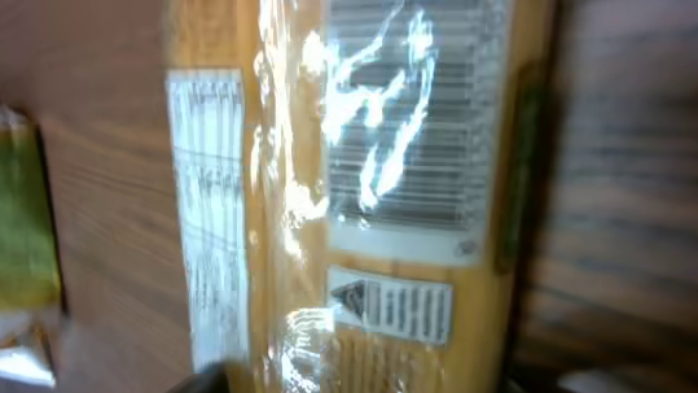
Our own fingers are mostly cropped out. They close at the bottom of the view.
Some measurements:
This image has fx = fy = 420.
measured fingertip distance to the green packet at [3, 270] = 0.244 m
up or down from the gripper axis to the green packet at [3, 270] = down
